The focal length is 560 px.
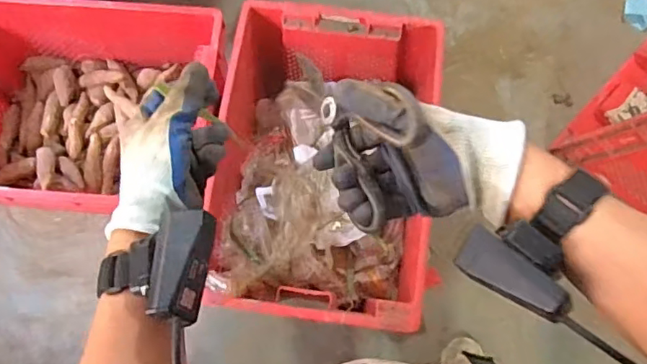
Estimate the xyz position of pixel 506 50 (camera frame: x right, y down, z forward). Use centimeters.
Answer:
(50.2, -36.2, 152.2)

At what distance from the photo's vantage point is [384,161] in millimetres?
448

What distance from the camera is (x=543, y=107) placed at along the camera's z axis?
58.16 inches

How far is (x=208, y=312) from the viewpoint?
1268mm

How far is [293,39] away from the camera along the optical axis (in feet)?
3.997

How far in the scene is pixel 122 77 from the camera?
4.539ft

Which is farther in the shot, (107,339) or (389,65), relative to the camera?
(389,65)

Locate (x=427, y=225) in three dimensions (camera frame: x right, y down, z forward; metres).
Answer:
(0.194, 0.081, 1.053)

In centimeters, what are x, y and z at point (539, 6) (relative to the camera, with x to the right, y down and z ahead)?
(60.3, -49.1, 154.7)

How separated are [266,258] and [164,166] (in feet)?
2.534

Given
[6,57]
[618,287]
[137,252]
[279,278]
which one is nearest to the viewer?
[618,287]

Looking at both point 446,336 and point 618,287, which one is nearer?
point 618,287

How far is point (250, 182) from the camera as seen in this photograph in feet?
4.245

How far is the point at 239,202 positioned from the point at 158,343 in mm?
912

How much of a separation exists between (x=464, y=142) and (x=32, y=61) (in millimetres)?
1415

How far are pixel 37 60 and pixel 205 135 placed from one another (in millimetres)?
1221

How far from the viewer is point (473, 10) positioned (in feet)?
5.072

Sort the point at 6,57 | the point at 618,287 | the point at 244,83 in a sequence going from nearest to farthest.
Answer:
the point at 618,287
the point at 244,83
the point at 6,57

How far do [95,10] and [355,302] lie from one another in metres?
0.930

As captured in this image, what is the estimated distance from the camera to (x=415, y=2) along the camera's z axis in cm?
154.7

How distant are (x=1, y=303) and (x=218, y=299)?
708mm

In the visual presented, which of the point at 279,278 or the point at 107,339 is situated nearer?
the point at 107,339

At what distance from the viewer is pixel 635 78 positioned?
1.478 metres
